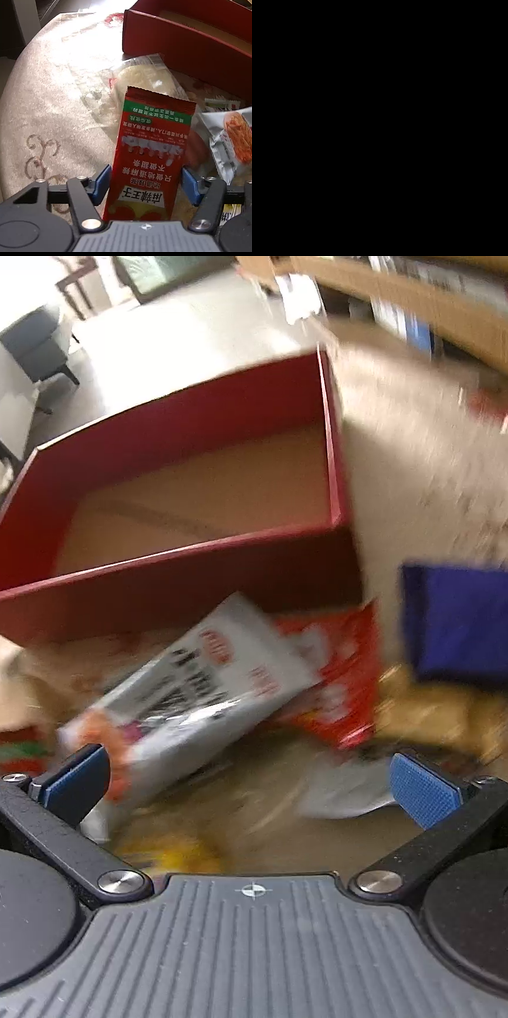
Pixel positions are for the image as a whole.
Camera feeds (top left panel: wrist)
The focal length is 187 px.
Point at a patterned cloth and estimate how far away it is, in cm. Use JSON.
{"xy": [56, 101], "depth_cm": 19.1}
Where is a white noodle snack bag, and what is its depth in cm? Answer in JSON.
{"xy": [245, 136], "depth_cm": 14.9}
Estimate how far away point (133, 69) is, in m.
0.178
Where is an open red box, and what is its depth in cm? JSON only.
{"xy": [195, 41], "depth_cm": 18.9}
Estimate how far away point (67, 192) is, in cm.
8.6
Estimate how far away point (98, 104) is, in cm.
19.8
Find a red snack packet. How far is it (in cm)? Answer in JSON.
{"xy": [152, 147], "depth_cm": 12.4}
